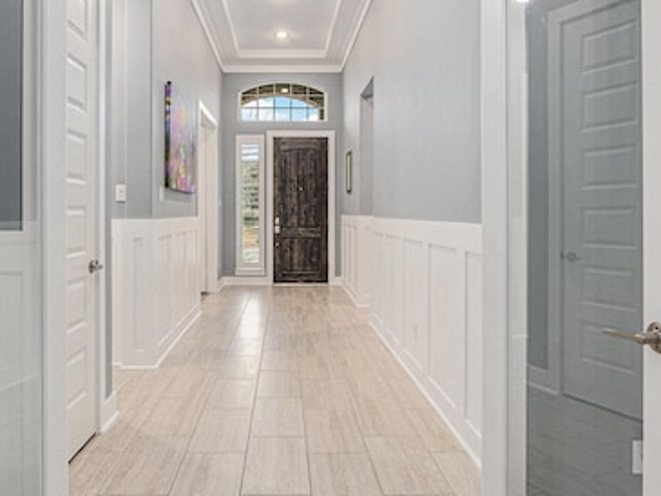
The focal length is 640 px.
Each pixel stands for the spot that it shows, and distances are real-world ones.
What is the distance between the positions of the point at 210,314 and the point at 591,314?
5.03 metres

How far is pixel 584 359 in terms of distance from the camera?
66.0 inches

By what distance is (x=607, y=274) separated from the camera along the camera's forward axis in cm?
160

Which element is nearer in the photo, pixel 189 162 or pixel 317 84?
pixel 189 162

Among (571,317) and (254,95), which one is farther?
(254,95)

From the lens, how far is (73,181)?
8.65ft

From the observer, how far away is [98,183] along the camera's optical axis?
2.87 metres

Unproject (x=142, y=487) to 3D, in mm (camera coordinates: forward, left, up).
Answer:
(2392, 709, -896)

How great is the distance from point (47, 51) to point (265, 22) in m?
5.65

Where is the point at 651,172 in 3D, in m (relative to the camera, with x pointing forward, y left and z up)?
(1.39, -0.65, 0.16)

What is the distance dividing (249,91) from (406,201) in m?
5.21

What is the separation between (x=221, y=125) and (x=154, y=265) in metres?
4.88

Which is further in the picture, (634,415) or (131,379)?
(131,379)

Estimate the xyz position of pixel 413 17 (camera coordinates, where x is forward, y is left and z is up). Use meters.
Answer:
(4.07, -0.52, 1.46)

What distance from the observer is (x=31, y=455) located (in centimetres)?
170

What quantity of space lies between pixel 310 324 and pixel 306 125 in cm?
389

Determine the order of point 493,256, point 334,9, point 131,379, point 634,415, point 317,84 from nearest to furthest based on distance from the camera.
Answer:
point 634,415
point 493,256
point 131,379
point 334,9
point 317,84

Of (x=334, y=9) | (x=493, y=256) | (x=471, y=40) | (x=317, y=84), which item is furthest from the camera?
(x=317, y=84)

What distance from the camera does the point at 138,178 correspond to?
3990mm

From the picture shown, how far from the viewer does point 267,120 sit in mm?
8866

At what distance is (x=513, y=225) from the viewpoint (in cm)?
185

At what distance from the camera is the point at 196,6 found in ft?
19.3

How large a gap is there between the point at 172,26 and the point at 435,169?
256 centimetres
